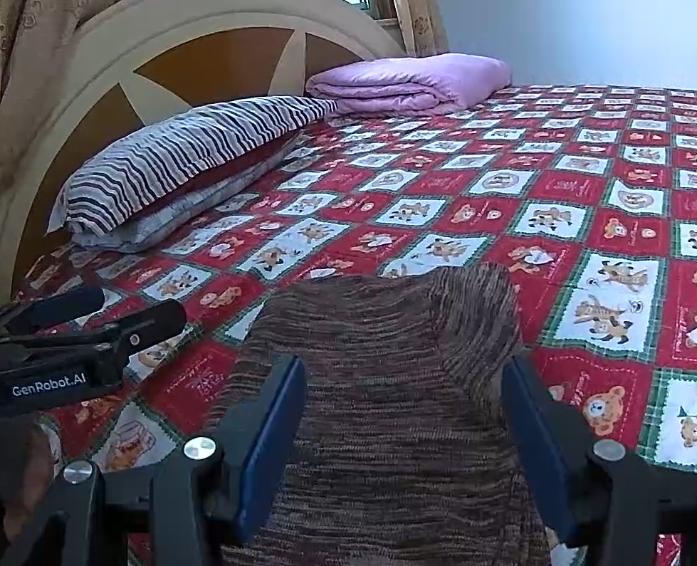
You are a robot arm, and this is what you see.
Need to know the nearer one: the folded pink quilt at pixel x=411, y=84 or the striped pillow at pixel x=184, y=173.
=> The striped pillow.
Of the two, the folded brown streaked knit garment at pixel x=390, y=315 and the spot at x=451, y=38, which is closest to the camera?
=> The folded brown streaked knit garment at pixel x=390, y=315.
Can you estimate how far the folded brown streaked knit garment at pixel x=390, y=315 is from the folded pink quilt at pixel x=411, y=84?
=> Roughly 94.6cm.
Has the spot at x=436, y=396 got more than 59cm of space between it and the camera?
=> Nope.
